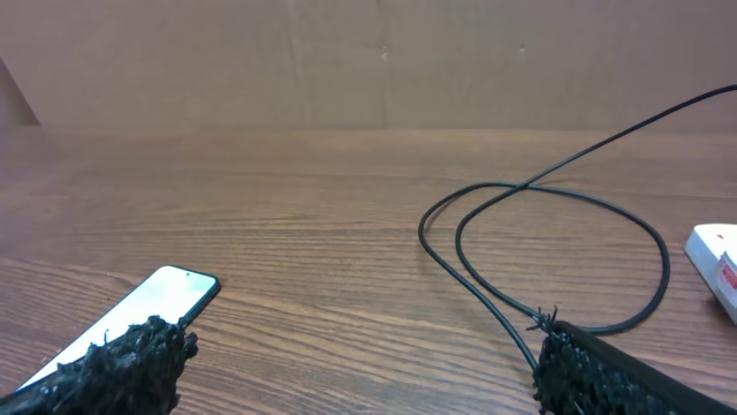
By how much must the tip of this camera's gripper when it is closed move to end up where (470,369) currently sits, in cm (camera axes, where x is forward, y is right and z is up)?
(15.4, 7.1, -7.5)

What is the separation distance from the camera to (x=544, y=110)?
53.5 cm

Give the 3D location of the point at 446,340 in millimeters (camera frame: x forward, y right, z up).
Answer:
(269, 59, -98)

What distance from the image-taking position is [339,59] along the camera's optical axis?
0.577 meters

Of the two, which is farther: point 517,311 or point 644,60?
point 644,60

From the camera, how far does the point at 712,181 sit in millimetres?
396

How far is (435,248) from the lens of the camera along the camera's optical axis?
35.4cm

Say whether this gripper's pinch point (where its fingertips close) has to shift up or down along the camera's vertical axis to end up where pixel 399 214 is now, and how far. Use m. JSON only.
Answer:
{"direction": "up", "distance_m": 0.024}

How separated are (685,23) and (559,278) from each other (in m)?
0.380

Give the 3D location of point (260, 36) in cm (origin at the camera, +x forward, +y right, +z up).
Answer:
(59.2, -16.6, 26.9)

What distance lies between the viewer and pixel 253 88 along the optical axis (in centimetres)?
64.5

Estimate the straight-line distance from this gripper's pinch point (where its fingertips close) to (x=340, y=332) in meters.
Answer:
0.201

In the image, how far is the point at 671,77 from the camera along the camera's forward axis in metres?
0.473

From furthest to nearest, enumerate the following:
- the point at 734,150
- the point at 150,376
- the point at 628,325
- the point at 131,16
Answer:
the point at 131,16 > the point at 734,150 > the point at 628,325 > the point at 150,376

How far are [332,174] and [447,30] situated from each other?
0.256 meters

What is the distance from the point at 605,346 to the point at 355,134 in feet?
1.810

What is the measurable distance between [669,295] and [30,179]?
840 millimetres

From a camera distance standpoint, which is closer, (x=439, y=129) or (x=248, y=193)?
(x=248, y=193)

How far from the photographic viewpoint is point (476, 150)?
517 millimetres

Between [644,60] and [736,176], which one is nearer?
[736,176]

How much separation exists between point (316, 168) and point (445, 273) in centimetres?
26.3

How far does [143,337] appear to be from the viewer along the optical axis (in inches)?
3.11

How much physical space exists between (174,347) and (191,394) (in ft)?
0.665

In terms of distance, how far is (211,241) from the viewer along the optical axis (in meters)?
0.401

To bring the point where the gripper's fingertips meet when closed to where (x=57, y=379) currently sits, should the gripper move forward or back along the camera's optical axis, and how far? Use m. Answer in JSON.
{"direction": "back", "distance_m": 0.034}

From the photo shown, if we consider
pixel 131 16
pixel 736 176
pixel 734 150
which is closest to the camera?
pixel 736 176

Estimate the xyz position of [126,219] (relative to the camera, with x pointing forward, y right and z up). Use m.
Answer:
(0.460, -0.297, -0.018)
